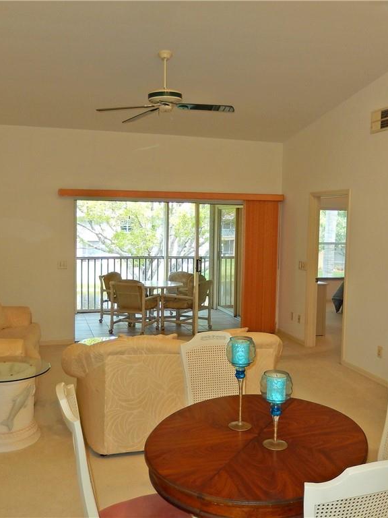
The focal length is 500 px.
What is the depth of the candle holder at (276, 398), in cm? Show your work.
Opposite edges: (276, 369), (276, 450)
Physical size ≈ 35.2 cm
Size in pixels = 450 − 369 = 81 px
Depth = focal length × physical size / size in pixels = 500 × 35.2 / 81 = 217.3 cm
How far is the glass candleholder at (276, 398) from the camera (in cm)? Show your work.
Opposite edges: (276, 369), (276, 450)
Physical size ≈ 35.4 cm
Size in pixels = 450 − 369 = 81 px
Depth = focal length × physical size / size in pixels = 500 × 35.4 / 81 = 218.5 cm
